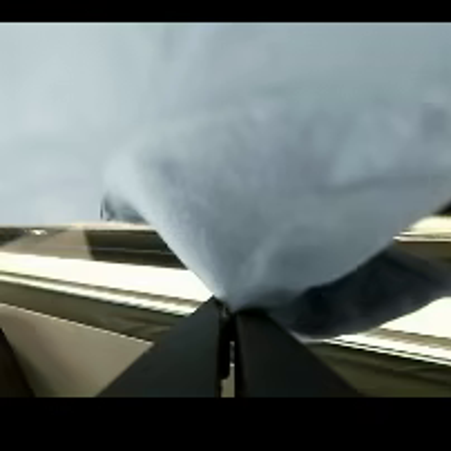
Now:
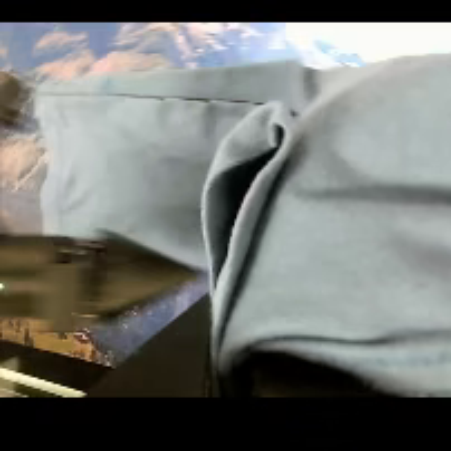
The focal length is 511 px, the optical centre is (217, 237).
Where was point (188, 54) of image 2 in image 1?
out of view
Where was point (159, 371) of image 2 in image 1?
on the gripper
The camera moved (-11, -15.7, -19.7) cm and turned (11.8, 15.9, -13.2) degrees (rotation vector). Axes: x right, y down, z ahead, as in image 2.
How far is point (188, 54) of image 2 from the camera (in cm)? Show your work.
Match in image 1: out of view, so can't triangulate
Depth: about 48.2 cm
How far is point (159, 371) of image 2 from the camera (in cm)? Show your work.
Match in image 1: it moves with the camera, so can't triangulate
Depth: about 13.0 cm
